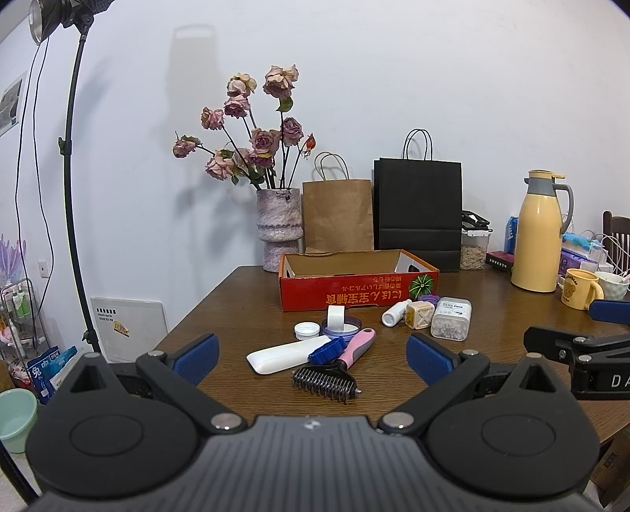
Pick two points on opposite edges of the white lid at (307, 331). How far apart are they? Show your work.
Physical size ≈ 4.1 cm
Endpoints: (294, 331), (319, 331)
Size in the image = 319 − 294 = 25 px
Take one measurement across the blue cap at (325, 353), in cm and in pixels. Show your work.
Physical size ≈ 5.7 cm
Endpoints: (310, 364), (345, 341)
Size in the image = √((345 − 310)² + (364 − 341)²) = 42 px
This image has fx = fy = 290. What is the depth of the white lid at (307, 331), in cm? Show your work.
Depth = focal length × physical size ÷ size in the image = 290 × 4.1 ÷ 25 = 47.6 cm
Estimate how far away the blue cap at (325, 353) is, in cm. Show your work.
Depth = focal length × physical size ÷ size in the image = 290 × 5.7 ÷ 42 = 39.4 cm
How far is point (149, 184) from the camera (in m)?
0.932
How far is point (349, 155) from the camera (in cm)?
88.0
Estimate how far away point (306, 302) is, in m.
0.575
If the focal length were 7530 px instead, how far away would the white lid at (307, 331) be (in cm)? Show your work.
Depth = focal length × physical size ÷ size in the image = 7530 × 4.1 ÷ 25 = 1234.9 cm
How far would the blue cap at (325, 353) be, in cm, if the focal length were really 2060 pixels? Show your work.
Depth = focal length × physical size ÷ size in the image = 2060 × 5.7 ÷ 42 = 279.6 cm
